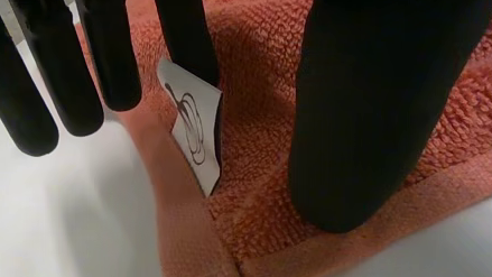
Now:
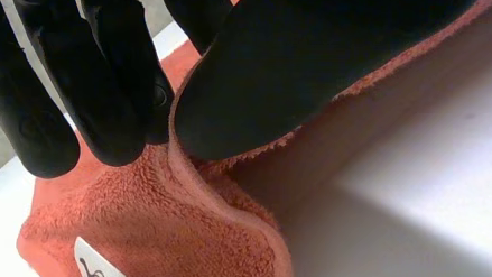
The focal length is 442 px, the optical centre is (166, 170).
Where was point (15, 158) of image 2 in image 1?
out of view
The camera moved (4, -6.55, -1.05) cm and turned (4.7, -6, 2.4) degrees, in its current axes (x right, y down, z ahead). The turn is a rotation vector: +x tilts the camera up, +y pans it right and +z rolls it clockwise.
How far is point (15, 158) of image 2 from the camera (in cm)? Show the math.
In image 1: out of view, so can't triangulate
Estimated depth ~ 66.7 cm
